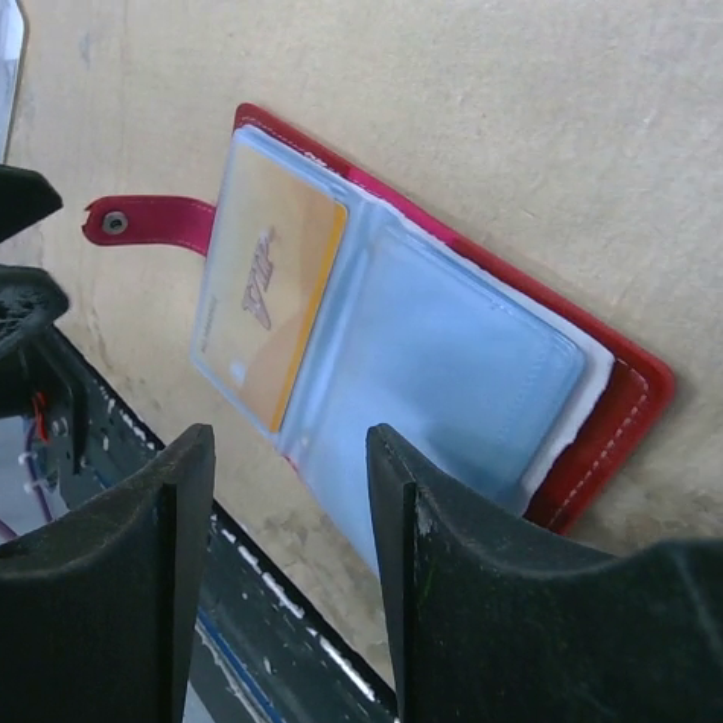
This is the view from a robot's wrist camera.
From the hand's current position, the red card holder near (638,394) is to the right.
The distance from the fingertips to the gold VIP card near (279,227) is 0.07 m.
